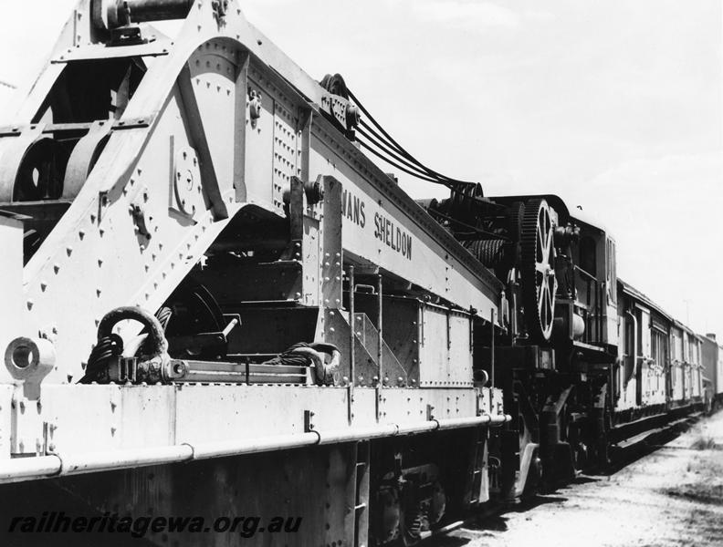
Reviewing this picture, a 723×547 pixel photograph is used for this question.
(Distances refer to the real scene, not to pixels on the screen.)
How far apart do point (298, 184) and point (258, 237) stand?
46cm

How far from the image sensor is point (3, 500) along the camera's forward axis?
4.17 meters

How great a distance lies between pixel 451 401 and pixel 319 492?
2830 mm

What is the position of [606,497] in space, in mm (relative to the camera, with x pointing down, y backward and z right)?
(3092, -14336, 3382)

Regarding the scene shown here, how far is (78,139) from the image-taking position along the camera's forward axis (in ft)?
17.5

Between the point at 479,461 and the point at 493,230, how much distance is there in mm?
3906

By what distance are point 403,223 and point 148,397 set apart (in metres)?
5.22

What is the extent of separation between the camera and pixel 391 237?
28.8ft

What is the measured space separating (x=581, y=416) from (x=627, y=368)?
4.59 meters

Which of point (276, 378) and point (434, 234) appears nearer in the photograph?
point (276, 378)

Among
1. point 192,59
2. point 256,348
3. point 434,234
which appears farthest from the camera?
point 434,234

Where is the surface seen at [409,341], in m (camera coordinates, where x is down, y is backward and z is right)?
(0.58, -8.88, 0.41)

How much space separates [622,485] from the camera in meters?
16.0

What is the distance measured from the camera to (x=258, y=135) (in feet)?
20.9

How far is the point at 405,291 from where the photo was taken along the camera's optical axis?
31.4ft

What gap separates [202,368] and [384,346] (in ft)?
10.9

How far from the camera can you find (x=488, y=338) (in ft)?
41.2

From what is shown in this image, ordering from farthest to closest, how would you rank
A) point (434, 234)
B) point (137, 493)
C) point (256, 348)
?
point (434, 234), point (256, 348), point (137, 493)

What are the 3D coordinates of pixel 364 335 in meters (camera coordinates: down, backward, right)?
(0.46, -7.59, 0.02)

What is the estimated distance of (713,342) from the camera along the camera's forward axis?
45.0 meters

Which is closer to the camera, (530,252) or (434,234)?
(434,234)

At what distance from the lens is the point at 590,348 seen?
15.3 m
